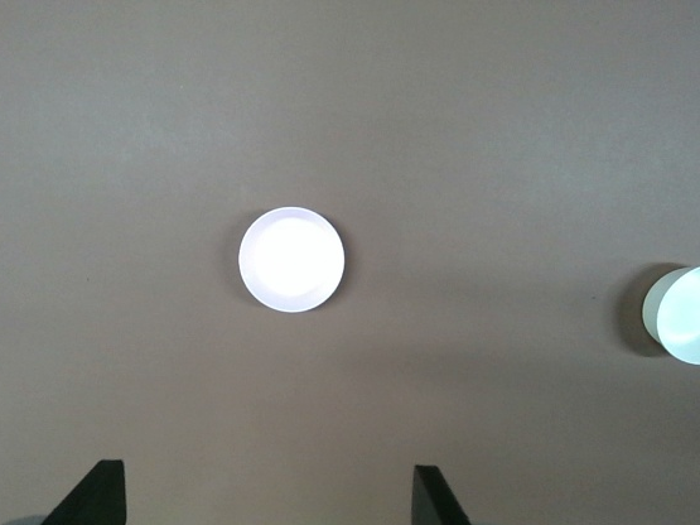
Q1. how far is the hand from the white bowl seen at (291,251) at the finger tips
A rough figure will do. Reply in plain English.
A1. The Euclidean distance from the gripper fingertips to the white bowl seen at (291,251) is 17 in.

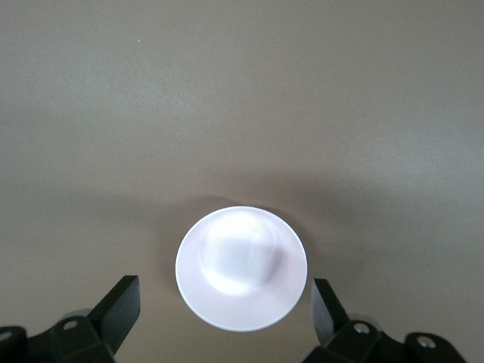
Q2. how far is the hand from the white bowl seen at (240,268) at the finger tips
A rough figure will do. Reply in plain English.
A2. The Euclidean distance from the gripper fingertips to the white bowl seen at (240,268) is 5 in.

